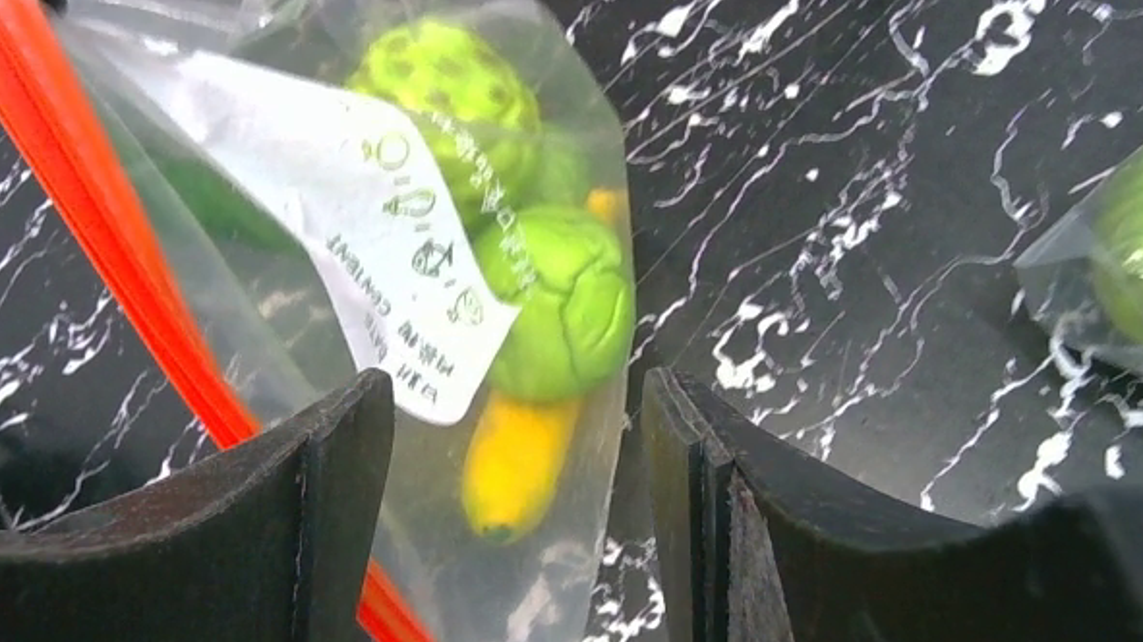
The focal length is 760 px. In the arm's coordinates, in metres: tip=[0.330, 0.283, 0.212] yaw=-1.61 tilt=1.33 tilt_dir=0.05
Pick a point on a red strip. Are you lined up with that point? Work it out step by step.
Red strip: at (53, 80)
Going straight down, the gripper lands at: (670, 524)
Error right in the picture ≈ -0.046 m
Error up in the picture ≈ 0.028 m
Picture right, in the arm's axes = (cos(yaw), sin(yaw)) = (cos(-1.61), sin(-1.61)) = (-0.039, -0.999)
Picture up, in the arm's axes = (-sin(yaw), cos(yaw)) = (0.999, -0.039)
Move = error right × picture right + error up × picture up = -0.046 × (-0.039, -0.999) + 0.028 × (0.999, -0.039) = (0.030, 0.045) m
Target = tip + move = (0.330, 0.283) + (0.030, 0.045) = (0.360, 0.328) m
Length of the move = √(0.030² + 0.045²) = 0.054 m
Lined up (within 0.02 m)? 0.054 ≥ 0.02, so no
